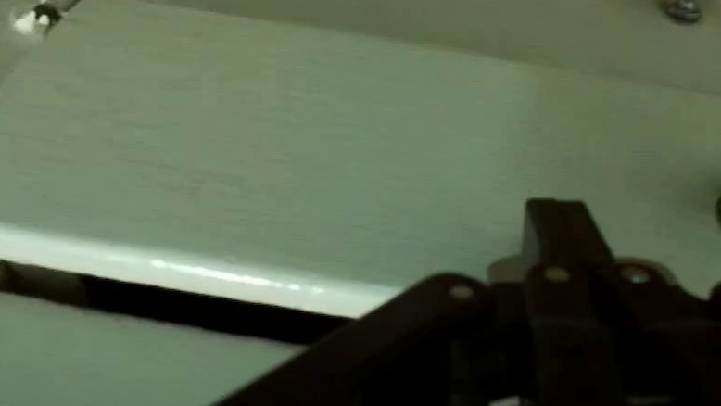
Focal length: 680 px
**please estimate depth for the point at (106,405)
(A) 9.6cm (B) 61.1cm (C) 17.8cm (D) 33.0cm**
C

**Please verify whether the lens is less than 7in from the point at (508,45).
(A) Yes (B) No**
B

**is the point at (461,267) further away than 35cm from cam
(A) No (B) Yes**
A

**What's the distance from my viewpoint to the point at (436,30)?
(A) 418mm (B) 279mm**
B

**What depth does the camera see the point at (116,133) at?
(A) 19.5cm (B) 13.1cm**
A

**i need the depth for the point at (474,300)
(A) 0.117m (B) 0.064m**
A

